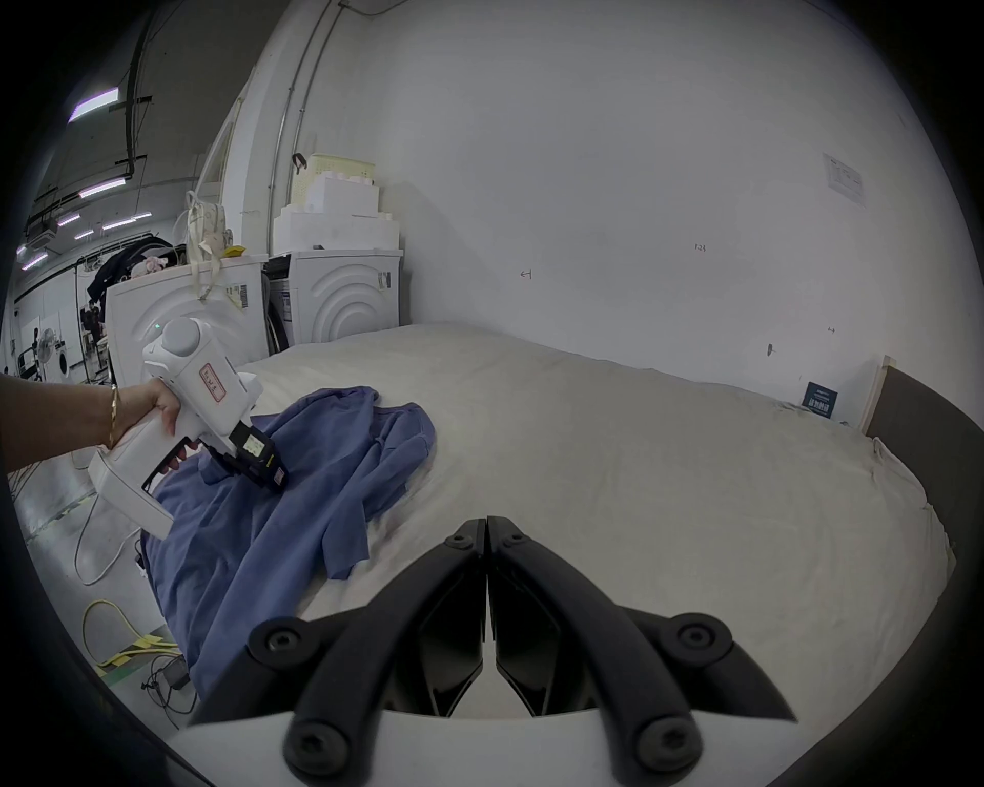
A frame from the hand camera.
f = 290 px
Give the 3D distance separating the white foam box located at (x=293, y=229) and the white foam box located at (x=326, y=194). Estimated: 204 mm.
